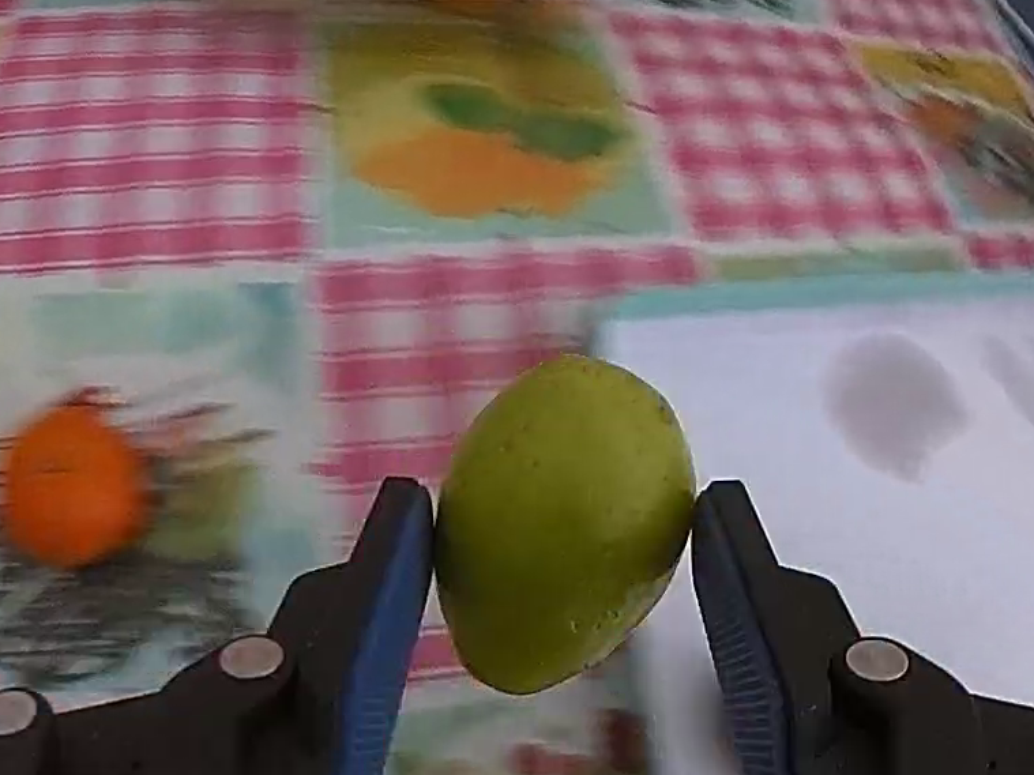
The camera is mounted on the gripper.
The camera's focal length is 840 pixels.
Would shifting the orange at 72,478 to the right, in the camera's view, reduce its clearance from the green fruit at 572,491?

Yes

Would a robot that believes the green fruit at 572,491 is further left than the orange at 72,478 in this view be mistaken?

Yes

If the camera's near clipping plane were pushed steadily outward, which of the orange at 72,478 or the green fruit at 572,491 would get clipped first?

The green fruit

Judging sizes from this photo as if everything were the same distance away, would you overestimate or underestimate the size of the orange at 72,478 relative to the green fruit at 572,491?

Underestimate

